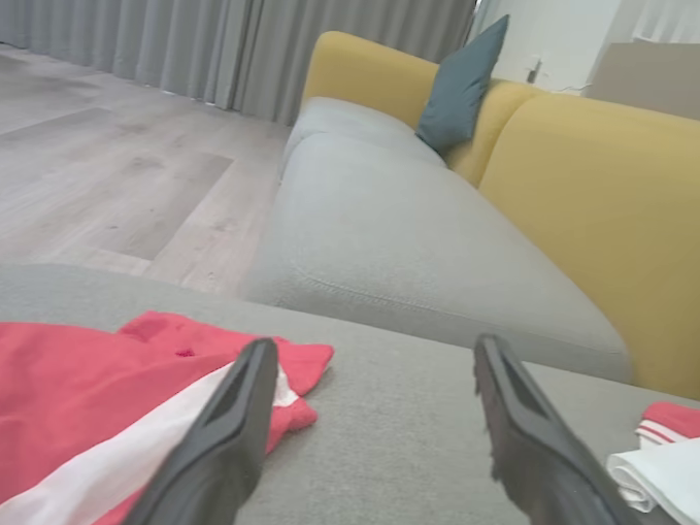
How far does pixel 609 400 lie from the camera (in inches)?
17.68

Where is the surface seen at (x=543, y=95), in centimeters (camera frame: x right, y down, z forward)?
(59.6, -51.2, 156.4)

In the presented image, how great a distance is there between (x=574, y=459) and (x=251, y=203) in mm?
1893

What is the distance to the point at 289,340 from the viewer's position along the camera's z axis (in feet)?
1.347

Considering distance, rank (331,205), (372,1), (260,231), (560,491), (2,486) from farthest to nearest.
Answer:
(372,1), (260,231), (331,205), (2,486), (560,491)

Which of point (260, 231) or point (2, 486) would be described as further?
point (260, 231)

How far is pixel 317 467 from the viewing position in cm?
27.6

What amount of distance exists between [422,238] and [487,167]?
975 millimetres

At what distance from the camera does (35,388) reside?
246 millimetres

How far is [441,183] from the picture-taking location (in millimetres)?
1307

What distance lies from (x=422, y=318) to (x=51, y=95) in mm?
2581

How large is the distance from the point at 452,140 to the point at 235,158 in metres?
1.066

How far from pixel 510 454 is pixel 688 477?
314 mm

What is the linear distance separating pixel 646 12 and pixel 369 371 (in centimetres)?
186.5

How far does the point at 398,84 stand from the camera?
277.6 centimetres

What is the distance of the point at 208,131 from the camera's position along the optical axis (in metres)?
2.813

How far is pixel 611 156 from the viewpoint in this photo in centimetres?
99.5

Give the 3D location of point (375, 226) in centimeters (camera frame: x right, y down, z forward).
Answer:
(4.1, -5.5, 79.3)

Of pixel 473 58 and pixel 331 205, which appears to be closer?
pixel 331 205

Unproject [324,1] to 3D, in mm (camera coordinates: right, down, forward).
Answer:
(-163, -1704, 3449)

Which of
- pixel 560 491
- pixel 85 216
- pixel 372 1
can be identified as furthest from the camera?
pixel 372 1

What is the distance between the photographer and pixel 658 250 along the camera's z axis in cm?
78.5

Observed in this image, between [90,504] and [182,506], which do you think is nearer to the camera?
[182,506]
